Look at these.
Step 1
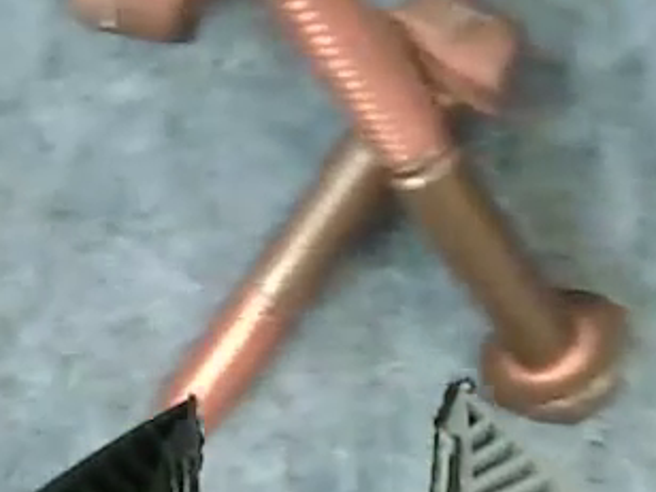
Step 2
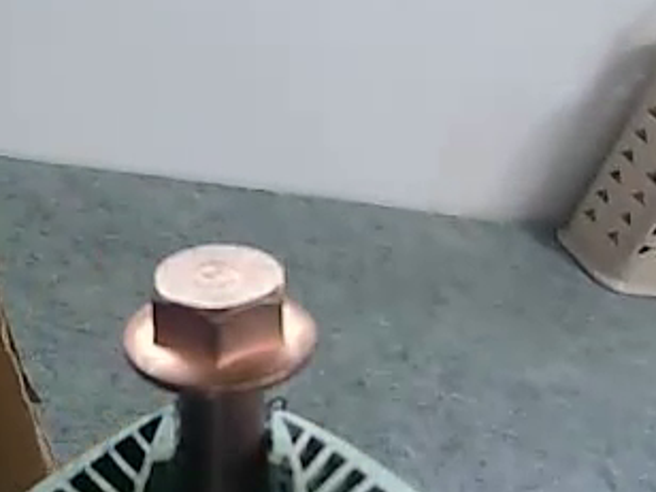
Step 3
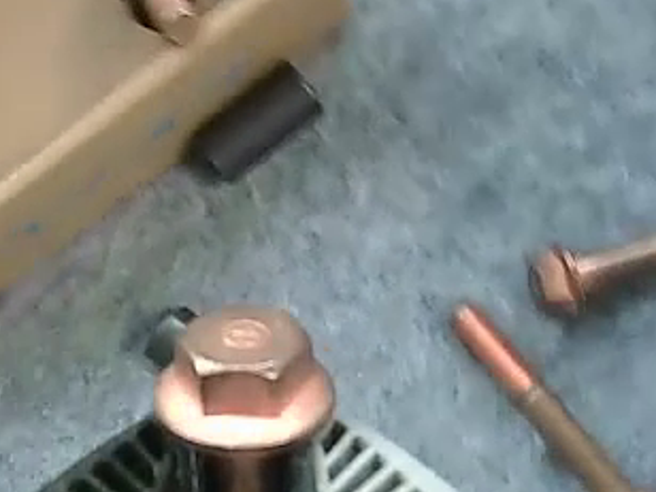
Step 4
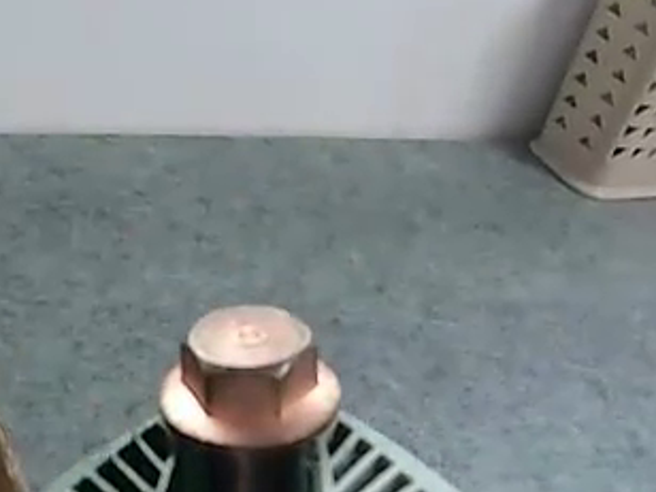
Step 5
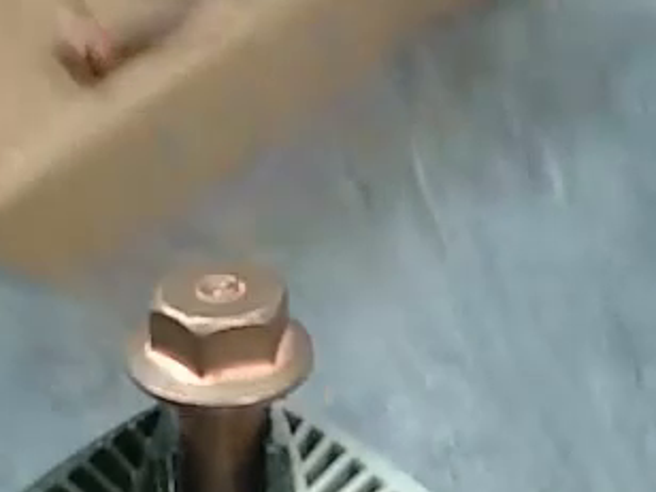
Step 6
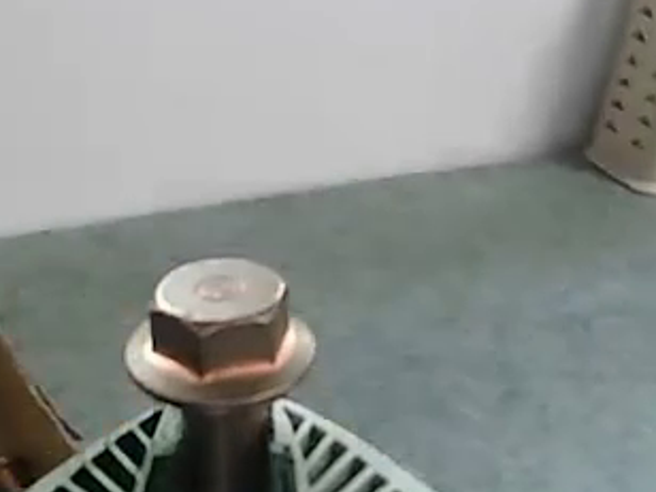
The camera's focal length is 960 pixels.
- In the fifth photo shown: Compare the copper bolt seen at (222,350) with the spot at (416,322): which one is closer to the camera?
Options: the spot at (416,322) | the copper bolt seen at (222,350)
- the copper bolt seen at (222,350)
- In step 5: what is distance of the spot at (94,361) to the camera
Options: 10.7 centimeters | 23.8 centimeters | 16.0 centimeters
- 23.8 centimeters
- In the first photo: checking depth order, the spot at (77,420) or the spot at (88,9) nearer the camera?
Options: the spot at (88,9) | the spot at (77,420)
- the spot at (88,9)
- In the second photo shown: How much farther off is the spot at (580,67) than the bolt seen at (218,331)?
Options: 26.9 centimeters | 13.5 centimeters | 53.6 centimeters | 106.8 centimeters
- 53.6 centimeters
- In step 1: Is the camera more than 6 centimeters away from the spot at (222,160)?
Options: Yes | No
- Yes
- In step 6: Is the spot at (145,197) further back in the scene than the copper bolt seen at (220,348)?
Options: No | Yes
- Yes
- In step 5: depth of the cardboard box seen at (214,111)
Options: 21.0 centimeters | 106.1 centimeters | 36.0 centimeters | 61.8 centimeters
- 21.0 centimeters
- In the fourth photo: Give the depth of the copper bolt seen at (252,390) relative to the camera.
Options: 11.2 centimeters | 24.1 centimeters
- 11.2 centimeters
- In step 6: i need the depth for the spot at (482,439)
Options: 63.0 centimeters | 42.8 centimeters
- 42.8 centimeters
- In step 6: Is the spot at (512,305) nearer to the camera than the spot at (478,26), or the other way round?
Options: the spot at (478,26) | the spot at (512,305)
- the spot at (512,305)
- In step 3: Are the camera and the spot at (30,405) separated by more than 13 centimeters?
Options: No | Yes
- Yes
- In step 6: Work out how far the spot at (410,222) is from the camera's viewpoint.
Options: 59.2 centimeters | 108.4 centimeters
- 59.2 centimeters
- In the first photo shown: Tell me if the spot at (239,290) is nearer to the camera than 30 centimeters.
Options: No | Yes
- Yes
